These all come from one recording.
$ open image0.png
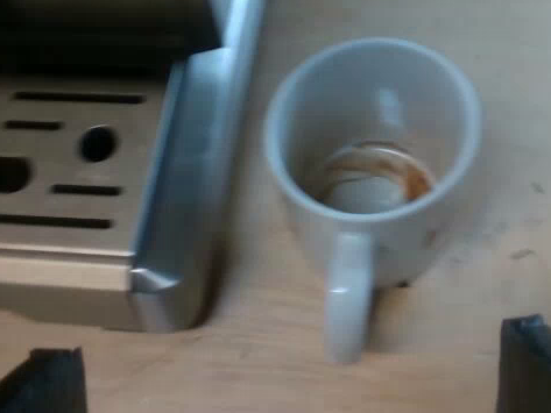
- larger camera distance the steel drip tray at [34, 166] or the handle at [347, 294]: The steel drip tray
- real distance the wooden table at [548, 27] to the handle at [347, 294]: 232 mm
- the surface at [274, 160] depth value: 290 mm
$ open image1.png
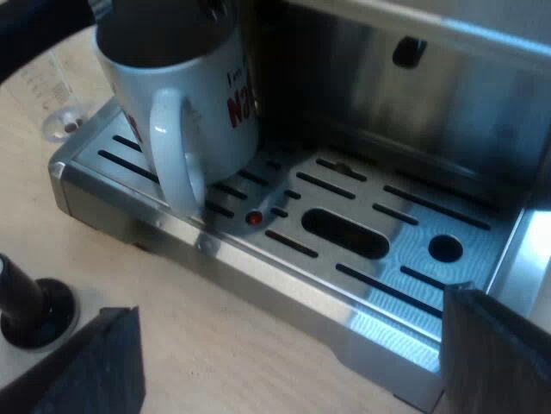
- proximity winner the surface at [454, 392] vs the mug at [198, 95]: The surface at [454, 392]
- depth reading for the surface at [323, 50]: 326 mm
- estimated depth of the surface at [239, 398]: 324 mm
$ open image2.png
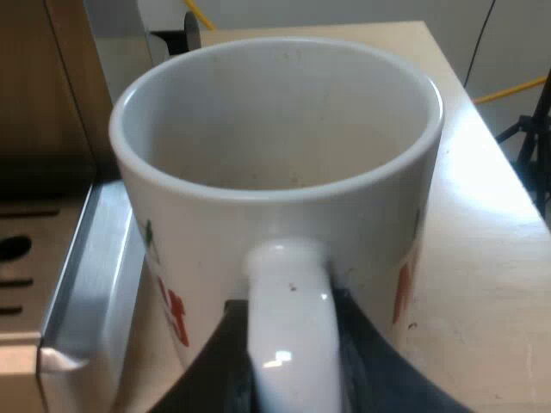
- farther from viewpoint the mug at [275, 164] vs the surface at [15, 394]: The surface at [15, 394]
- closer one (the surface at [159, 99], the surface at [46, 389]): The surface at [159, 99]
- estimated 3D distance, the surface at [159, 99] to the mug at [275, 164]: 51 mm
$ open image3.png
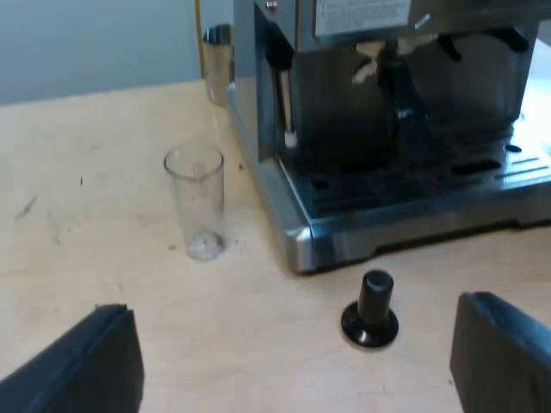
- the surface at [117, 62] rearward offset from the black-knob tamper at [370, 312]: 620 mm
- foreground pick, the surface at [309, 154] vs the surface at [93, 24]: The surface at [309, 154]
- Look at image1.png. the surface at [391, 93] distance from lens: 322 mm
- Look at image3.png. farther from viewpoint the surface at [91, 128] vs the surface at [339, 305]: The surface at [91, 128]
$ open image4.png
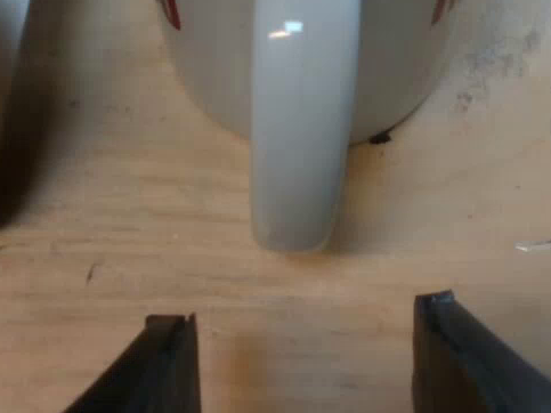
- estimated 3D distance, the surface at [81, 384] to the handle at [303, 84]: 97 mm
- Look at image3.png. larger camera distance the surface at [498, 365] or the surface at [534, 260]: The surface at [534, 260]
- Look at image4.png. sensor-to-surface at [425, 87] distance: 192 mm
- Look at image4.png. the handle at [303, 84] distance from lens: 111 mm
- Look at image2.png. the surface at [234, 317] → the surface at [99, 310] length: 174 mm
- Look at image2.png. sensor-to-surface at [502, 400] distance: 273 mm
